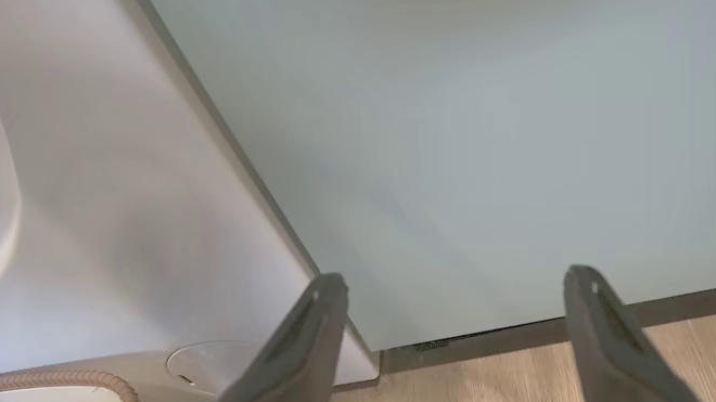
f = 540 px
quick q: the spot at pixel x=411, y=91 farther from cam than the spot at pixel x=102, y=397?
No
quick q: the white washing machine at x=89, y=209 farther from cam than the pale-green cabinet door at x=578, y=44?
Yes
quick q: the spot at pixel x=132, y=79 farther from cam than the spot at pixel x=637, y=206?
No
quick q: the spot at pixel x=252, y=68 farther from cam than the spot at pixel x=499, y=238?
No
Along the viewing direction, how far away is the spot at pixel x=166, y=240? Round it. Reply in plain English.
The distance from the camera to the spot at pixel x=166, y=240 comes out to 36cm.
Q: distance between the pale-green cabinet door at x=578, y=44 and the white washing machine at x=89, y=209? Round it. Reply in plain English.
The actual distance between the pale-green cabinet door at x=578, y=44 and the white washing machine at x=89, y=209 is close to 29cm.
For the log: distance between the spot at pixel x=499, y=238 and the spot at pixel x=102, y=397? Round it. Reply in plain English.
Between the spot at pixel x=499, y=238 and the spot at pixel x=102, y=397, the distance is 35cm.
